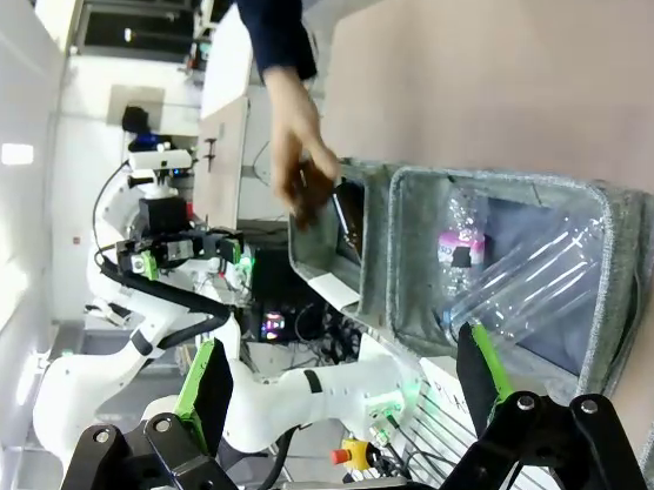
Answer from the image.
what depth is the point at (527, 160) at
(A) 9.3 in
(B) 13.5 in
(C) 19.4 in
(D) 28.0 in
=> (C) 19.4 in
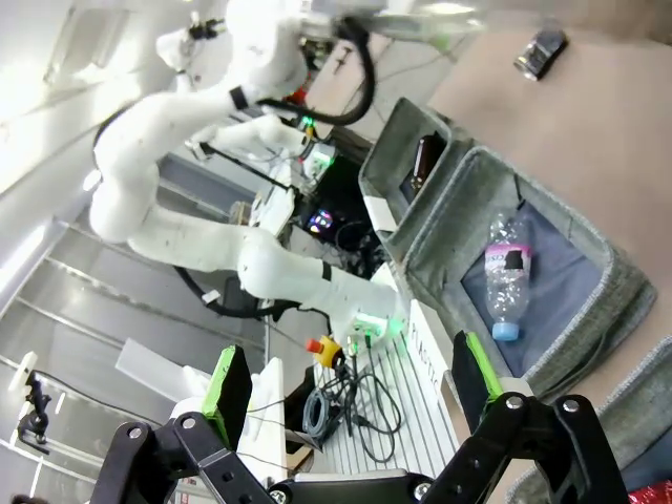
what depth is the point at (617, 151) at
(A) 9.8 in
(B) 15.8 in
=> (B) 15.8 in
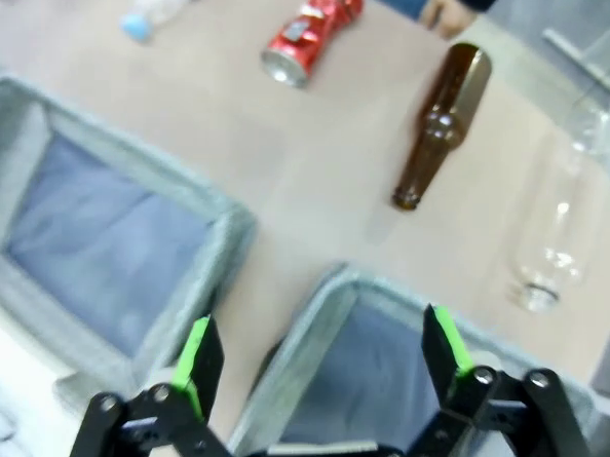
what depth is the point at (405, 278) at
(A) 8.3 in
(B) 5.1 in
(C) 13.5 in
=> (C) 13.5 in
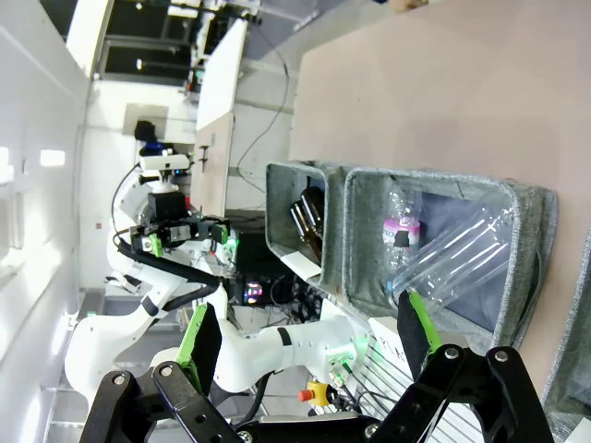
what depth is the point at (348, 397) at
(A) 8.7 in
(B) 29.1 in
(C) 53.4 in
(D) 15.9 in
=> (B) 29.1 in
